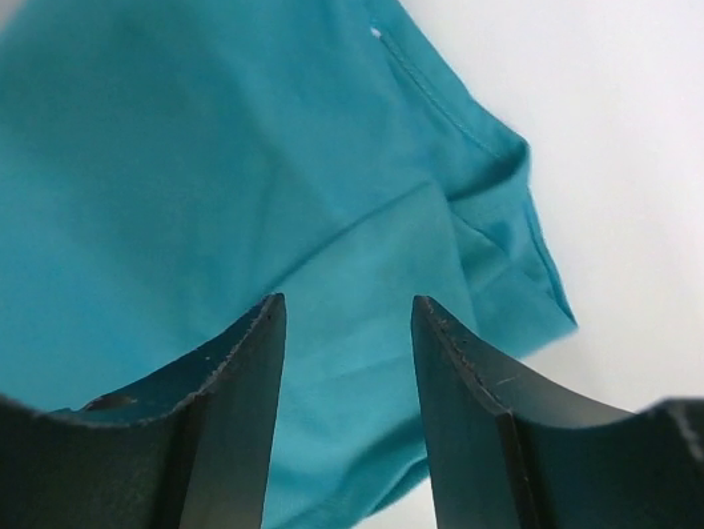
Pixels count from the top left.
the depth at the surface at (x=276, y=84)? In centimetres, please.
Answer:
17.6
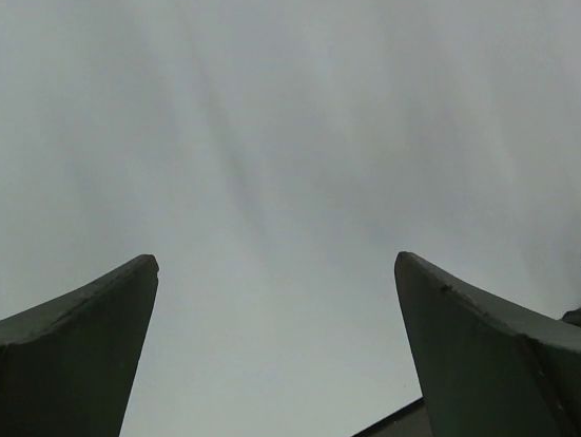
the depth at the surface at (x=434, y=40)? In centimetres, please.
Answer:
44.3
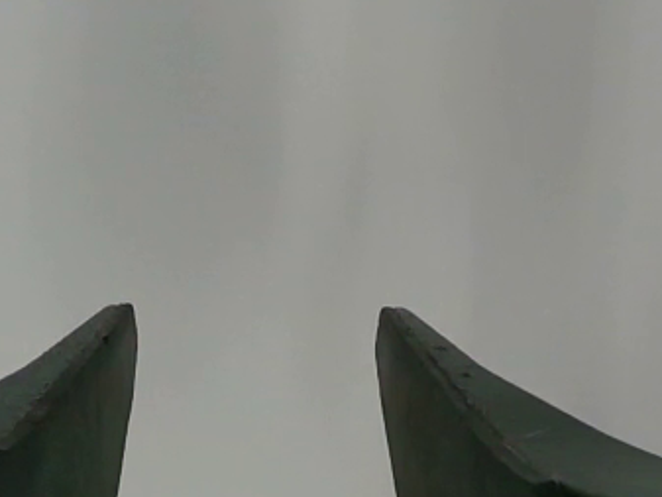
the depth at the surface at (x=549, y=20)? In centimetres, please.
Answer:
40.3
